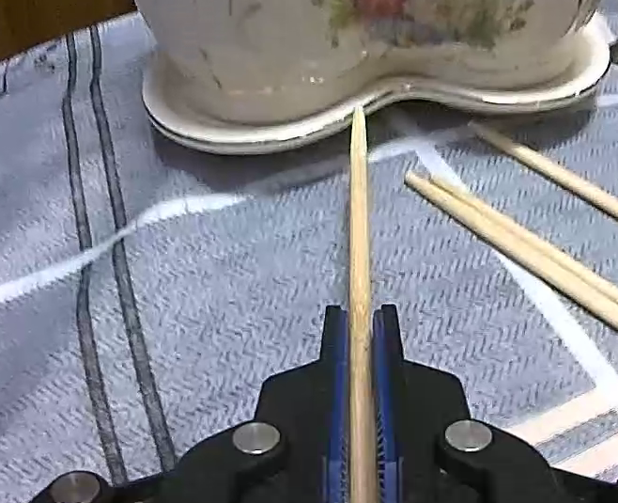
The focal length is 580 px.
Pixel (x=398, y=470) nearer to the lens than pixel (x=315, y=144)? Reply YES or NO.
YES.
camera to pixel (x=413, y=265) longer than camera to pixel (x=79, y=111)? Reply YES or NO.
NO.
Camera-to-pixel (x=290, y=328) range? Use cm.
16.6 cm.
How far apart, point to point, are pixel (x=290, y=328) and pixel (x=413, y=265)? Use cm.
4.3 cm.
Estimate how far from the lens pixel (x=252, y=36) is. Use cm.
16.1 cm.
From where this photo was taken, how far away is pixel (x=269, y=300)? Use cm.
17.3 cm.
